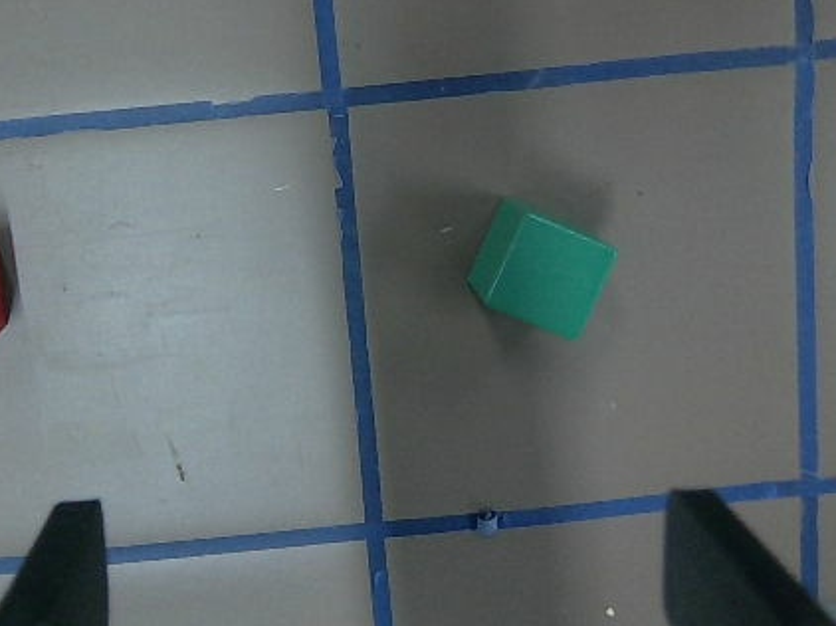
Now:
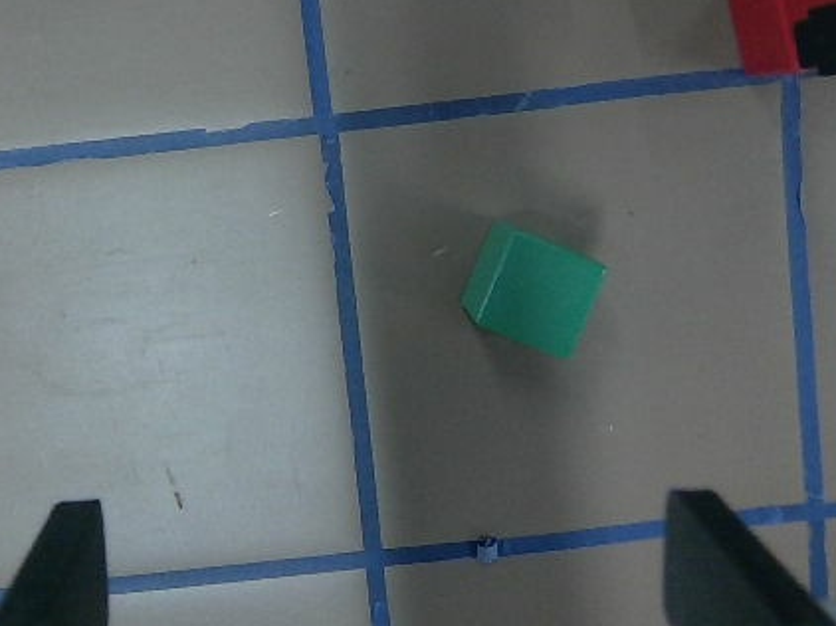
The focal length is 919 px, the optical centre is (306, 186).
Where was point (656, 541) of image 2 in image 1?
[656, 517]
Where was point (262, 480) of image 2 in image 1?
[264, 454]
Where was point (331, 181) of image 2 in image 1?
[339, 156]
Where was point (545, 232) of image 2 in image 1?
[554, 211]
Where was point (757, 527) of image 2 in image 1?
[752, 503]
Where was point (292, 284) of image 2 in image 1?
[297, 260]
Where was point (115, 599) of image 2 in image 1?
[117, 572]
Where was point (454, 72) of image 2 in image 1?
[467, 47]
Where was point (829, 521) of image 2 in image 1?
[822, 497]
